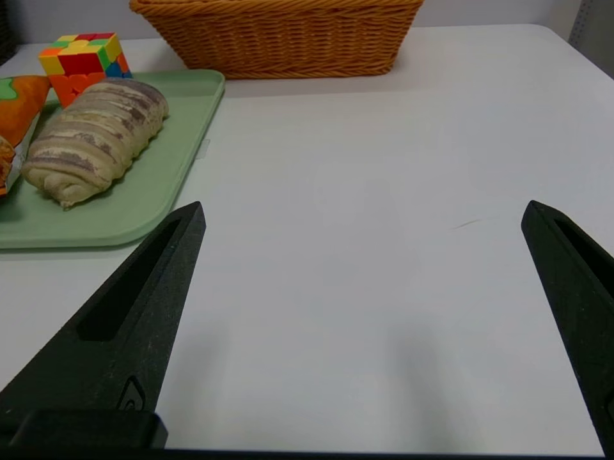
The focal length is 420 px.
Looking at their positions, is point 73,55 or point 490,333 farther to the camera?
point 73,55

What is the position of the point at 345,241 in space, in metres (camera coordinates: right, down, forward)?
(0.025, 0.007, 0.260)

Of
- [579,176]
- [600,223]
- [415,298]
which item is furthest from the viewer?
[579,176]

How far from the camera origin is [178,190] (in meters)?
0.310

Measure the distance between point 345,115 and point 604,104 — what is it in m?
0.241

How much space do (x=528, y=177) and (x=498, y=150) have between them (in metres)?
0.039

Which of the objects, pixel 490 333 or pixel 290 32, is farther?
pixel 290 32

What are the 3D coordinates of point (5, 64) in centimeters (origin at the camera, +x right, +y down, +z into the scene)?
(-38.4, -21.1, 54.5)

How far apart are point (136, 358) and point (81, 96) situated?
1.119ft

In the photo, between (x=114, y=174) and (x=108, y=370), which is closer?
(x=108, y=370)

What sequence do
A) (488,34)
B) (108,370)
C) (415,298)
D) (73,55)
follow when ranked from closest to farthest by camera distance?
(108,370), (415,298), (73,55), (488,34)

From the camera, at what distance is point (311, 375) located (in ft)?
0.642

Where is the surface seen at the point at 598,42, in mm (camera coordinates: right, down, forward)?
(442, -284, 603)

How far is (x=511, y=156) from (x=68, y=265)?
1.060 ft

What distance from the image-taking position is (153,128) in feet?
1.193

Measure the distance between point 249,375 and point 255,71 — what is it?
35.5cm

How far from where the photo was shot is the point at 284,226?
276 mm

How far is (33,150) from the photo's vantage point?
0.297m

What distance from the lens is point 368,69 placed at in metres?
0.442

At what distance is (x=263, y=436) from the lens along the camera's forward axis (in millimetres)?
177

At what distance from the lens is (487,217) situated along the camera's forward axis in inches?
10.51

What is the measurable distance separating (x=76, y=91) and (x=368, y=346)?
14.85 inches

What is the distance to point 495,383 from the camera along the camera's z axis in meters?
0.185
